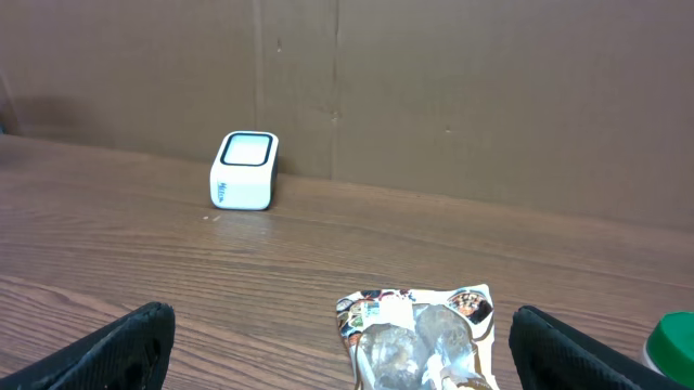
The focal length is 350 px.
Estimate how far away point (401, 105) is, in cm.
57.2
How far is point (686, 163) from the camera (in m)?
0.50
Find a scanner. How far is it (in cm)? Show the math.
Location: (244, 171)
Edges: (210, 168), (276, 173)
Size in the image = √((276 - 210)² + (173 - 168)²) = 66 px
Actual size ≈ 9.6 cm
Distance = focal length · actual size / size in the image = 350 · 9.6 / 66 = 50.9 cm
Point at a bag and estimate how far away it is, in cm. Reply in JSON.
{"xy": [422, 336], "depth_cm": 29.1}
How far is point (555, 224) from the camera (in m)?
0.53
